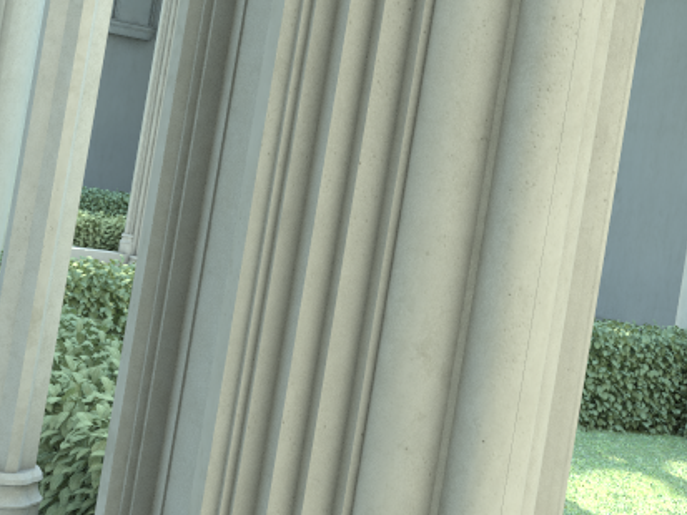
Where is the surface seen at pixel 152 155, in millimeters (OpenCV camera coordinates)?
(-2064, -1110, 15970)

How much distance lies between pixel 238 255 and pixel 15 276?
7.19 ft

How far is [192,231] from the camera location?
106 inches

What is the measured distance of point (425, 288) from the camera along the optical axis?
225 cm

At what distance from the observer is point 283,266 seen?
2.32 m

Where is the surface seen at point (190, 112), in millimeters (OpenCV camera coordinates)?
(-277, -264, 2666)

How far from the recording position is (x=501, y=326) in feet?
7.28

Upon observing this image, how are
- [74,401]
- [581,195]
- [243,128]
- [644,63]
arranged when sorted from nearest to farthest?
[581,195], [243,128], [74,401], [644,63]

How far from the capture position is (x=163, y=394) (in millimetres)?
2699

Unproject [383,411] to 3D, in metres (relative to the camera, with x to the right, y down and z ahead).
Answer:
(0.06, 0.23, 2.27)

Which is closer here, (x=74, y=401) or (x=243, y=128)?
(x=243, y=128)

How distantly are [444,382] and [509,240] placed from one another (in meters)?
0.24

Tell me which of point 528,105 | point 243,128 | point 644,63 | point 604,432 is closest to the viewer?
point 528,105

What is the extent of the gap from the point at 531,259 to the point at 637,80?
20.1 meters

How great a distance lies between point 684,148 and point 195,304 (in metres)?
18.8

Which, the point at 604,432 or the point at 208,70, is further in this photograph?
the point at 604,432

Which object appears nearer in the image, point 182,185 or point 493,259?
point 493,259

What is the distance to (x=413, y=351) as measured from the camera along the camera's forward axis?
2259mm

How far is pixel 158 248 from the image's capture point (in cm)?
269

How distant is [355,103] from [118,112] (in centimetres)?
2718

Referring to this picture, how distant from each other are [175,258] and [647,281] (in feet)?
62.4

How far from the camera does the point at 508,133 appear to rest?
2.23m

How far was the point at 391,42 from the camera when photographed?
7.46ft
